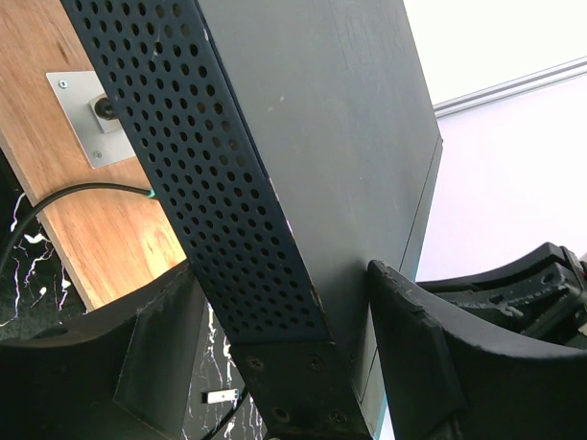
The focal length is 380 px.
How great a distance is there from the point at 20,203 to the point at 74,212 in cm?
4.3

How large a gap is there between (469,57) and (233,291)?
0.959 meters

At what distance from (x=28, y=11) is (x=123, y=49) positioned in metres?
0.366

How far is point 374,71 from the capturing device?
23.5cm

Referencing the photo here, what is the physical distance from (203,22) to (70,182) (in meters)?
0.335

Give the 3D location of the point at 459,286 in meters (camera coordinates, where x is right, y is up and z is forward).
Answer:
(0.122, -0.048, 0.272)

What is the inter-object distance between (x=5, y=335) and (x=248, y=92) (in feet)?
1.072

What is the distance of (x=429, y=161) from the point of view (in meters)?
0.351

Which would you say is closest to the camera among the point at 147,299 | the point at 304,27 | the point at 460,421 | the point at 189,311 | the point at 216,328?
the point at 460,421

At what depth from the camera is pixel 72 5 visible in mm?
102

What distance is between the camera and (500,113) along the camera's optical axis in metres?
0.883

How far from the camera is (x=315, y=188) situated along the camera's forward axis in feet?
0.409

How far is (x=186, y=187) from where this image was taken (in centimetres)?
11.2

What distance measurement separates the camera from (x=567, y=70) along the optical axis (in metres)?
0.818

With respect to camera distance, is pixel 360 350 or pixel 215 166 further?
pixel 360 350

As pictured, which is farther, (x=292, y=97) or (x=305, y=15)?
(x=305, y=15)

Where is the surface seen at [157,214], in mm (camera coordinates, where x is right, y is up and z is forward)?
(-164, 7, 451)

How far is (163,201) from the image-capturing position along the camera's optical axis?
0.119 metres

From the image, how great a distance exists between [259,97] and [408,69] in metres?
0.297

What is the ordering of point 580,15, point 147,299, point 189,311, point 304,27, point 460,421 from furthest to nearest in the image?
point 580,15 → point 304,27 → point 189,311 → point 147,299 → point 460,421

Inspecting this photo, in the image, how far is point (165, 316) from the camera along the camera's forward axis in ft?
0.316

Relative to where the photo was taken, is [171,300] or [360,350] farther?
[360,350]

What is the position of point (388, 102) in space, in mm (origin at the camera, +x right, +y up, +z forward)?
(65, 80, 253)
